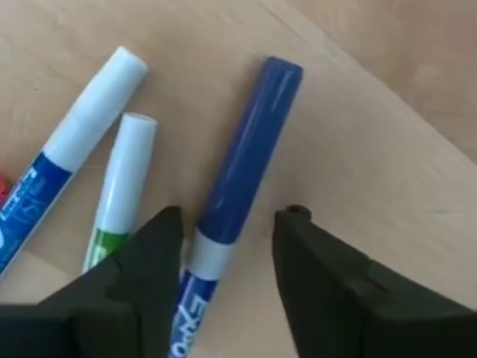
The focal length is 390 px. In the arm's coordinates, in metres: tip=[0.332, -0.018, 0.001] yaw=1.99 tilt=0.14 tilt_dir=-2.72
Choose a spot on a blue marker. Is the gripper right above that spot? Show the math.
Blue marker: pixel (221, 221)
Where the gripper would land: (233, 233)
Offset right in the image ≈ -0.003 m
Offset up in the image ≈ 0.005 m
Image right, in the arm's axes = (cos(yaw), sin(yaw)) = (cos(1.99), sin(1.99)) = (-0.407, 0.913)
Image up, in the arm's axes = (-sin(yaw), cos(yaw)) = (-0.913, -0.407)
Move = offset right × image right + offset up × image up = -0.003 × (-0.407, 0.913) + 0.005 × (-0.913, -0.407) = (-0.003, -0.005) m
Target = tip + move = (0.332, -0.018) + (-0.003, -0.005) = (0.329, -0.023) m
Length of the move = √((-0.003)² + (-0.005)²) = 0.006 m
Lined up (within 0.02 m)? 0.006 < 0.02, so yes
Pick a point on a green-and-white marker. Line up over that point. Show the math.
Green-and-white marker: pixel (133, 148)
Where the gripper would land: (233, 233)
Offset right in the image ≈ -0.026 m
Offset up in the image ≈ 0.025 m
Image right, in the arm's axes = (cos(yaw), sin(yaw)) = (cos(1.99), sin(1.99)) = (-0.407, 0.913)
Image up, in the arm's axes = (-sin(yaw), cos(yaw)) = (-0.913, -0.407)
Move = offset right × image right + offset up × image up = -0.026 × (-0.407, 0.913) + 0.025 × (-0.913, -0.407) = (-0.012, -0.034) m
Target = tip + move = (0.332, -0.018) + (-0.012, -0.034) = (0.320, -0.052) m
Length of the move = √((-0.012)² + (-0.034)²) = 0.036 m
Already lined up (within 0.02 m)? 0.036 ≥ 0.02, so no
